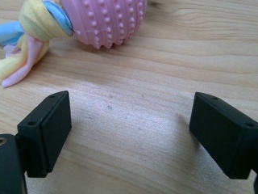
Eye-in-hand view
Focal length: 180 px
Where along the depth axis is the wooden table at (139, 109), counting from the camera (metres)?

approx. 0.110 metres

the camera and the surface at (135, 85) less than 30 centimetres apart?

yes

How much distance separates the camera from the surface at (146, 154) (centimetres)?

approx. 9.7 centimetres

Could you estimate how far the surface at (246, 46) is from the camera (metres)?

approx. 0.141 metres

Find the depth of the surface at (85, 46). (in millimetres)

approx. 131 millimetres

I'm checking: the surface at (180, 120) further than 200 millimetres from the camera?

no

